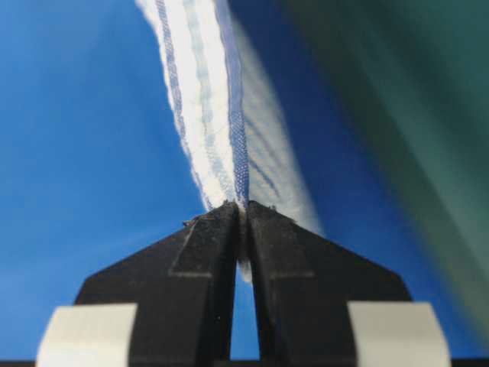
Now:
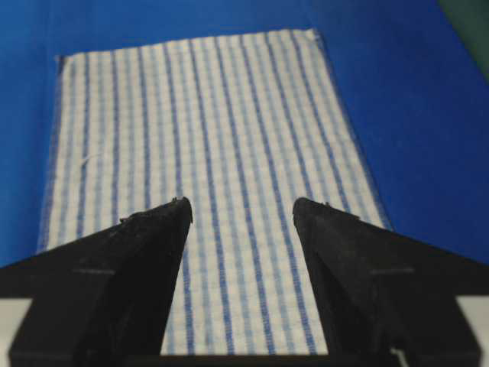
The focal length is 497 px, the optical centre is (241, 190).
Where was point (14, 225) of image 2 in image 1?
out of view
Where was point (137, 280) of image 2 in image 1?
on the gripper
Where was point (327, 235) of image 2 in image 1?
on the gripper
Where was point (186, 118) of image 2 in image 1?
out of view
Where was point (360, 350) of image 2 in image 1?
on the gripper
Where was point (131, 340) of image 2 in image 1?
on the gripper
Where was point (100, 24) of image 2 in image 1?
out of view
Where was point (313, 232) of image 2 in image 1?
on the gripper
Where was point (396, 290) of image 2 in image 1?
on the gripper
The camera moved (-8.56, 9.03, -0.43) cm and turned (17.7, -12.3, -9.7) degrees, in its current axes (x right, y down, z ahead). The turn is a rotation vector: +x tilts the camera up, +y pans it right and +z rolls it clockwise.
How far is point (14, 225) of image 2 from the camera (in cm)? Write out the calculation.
In image 1: out of view, so can't triangulate
Depth: about 38.4 cm
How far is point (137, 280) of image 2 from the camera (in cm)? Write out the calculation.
In image 1: it moves with the camera, so can't triangulate
Depth: about 9.2 cm
